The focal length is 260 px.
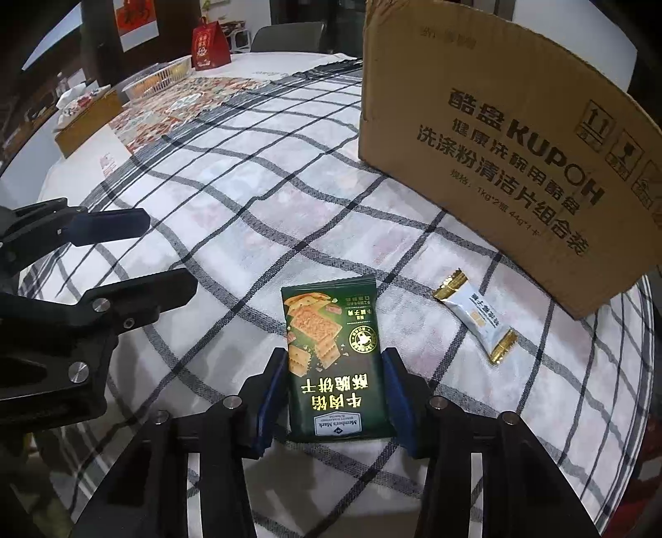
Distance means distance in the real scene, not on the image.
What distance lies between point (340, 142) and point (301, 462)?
0.840ft

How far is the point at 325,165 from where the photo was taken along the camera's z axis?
203 mm

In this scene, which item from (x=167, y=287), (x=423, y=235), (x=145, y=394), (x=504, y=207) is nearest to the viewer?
(x=167, y=287)

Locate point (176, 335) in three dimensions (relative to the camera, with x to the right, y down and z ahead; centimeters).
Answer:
(-9.6, 3.1, 13.2)

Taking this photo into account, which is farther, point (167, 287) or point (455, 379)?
point (455, 379)

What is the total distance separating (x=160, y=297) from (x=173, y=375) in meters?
0.062

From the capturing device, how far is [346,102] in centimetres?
28.1

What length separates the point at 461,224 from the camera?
0.171m

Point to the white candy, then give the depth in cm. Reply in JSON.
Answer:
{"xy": [476, 320], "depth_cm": 12.5}

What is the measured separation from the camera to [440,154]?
0.467ft

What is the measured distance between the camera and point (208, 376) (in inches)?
4.78

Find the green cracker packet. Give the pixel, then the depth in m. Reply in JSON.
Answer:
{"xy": [337, 360], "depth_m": 0.116}

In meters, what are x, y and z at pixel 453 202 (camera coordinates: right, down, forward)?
(0.086, -0.059, 0.164)

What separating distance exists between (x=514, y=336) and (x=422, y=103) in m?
0.153

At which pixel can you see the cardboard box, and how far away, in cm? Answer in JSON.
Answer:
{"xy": [496, 136], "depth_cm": 10.4}

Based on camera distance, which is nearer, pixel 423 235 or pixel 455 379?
pixel 455 379

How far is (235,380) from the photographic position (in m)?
0.121

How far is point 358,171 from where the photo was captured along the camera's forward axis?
0.199m

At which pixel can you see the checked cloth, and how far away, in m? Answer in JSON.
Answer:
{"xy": [248, 232], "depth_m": 0.168}

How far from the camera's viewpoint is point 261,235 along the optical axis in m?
0.166

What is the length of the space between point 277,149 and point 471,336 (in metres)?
0.229
